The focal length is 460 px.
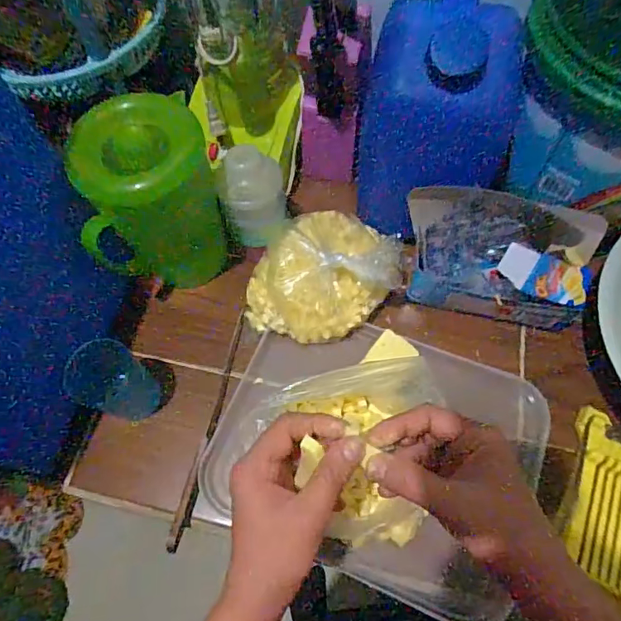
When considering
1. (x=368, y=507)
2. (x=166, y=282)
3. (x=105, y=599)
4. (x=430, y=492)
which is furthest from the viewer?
(x=105, y=599)

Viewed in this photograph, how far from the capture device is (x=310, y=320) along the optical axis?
0.505 meters

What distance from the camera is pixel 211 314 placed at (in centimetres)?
59.7

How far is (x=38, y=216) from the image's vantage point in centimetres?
47.6

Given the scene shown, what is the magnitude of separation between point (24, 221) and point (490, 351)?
51.3 cm

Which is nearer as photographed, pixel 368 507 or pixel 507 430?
pixel 368 507

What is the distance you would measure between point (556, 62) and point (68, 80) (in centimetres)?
47.1

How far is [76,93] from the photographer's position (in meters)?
0.482

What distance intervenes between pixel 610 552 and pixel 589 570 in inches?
1.09

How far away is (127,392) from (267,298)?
0.181 meters

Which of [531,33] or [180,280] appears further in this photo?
[180,280]

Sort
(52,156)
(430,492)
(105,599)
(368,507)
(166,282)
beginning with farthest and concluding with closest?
(105,599) → (166,282) → (52,156) → (368,507) → (430,492)

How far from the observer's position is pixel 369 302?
1.699 feet

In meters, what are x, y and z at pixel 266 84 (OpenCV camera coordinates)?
(-0.054, -0.274, 0.560)

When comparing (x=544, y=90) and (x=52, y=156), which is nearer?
(x=544, y=90)

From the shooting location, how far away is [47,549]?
0.438 m

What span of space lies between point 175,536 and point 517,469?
13.38 inches

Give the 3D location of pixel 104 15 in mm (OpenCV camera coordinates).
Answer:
(-210, -301, 473)

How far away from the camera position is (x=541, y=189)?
0.461 meters

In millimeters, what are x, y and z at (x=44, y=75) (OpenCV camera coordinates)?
(-261, -230, 454)

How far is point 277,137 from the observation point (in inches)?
23.10

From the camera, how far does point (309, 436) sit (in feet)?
0.982

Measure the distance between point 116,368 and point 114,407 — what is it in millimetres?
41
